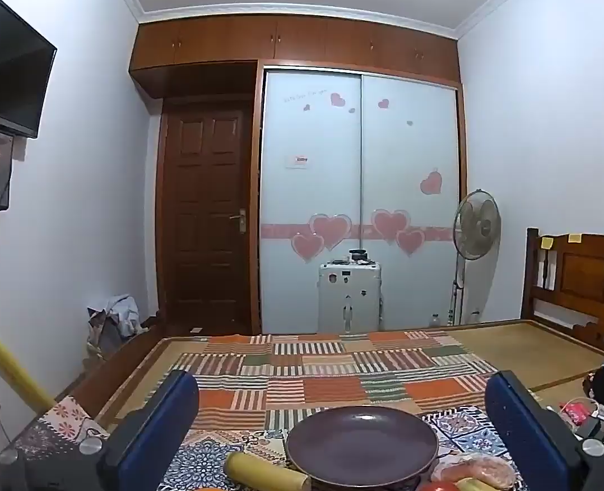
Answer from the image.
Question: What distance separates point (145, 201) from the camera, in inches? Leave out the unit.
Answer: 111.9

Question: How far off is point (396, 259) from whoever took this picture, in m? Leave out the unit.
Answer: 2.387

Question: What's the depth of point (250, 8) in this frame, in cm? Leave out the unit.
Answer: 218.0

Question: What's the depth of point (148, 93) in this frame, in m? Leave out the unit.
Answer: 2.637

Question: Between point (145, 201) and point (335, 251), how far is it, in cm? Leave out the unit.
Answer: 175.6

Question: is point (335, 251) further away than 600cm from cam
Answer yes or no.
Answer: No.

